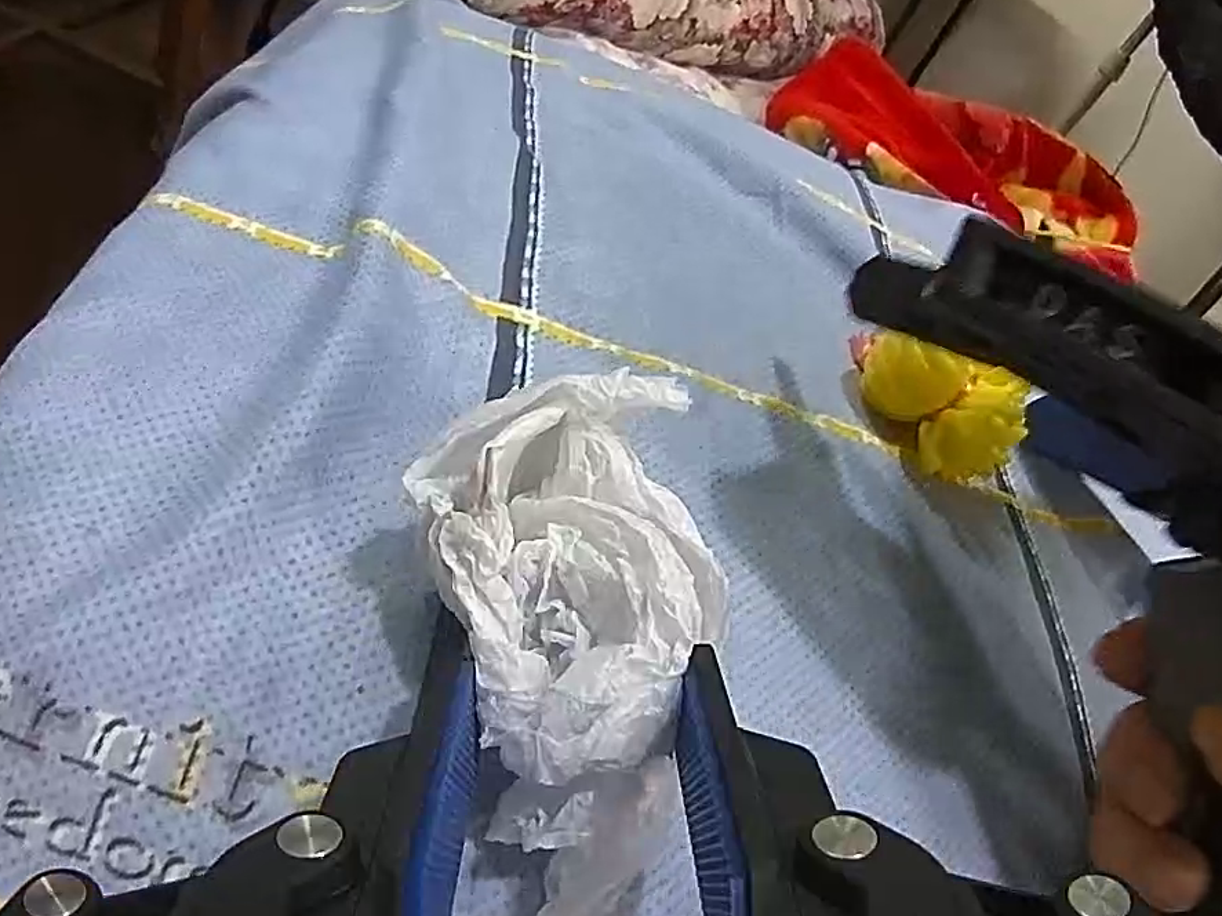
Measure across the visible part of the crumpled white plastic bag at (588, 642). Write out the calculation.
True span ≈ 8.0 cm
Opposite edges: (532, 385), (641, 878)
Apparent span = √((641 − 532)² + (878 − 385)²) = 505 px
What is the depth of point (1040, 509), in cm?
24.8
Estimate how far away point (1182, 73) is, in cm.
73.2
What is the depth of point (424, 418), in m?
0.174
